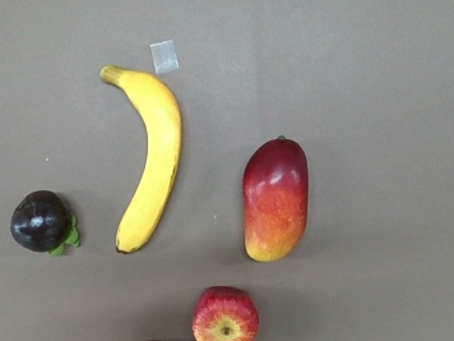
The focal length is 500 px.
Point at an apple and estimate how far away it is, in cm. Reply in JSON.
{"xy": [226, 317], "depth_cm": 47.3}
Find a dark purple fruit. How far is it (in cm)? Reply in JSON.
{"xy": [43, 224], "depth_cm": 48.6}
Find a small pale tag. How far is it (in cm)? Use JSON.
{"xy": [163, 53], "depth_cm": 50.1}
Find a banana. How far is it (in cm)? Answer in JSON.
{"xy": [152, 97], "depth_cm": 48.0}
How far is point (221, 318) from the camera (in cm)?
47.3
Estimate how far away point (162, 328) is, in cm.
54.7
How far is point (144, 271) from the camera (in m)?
0.54
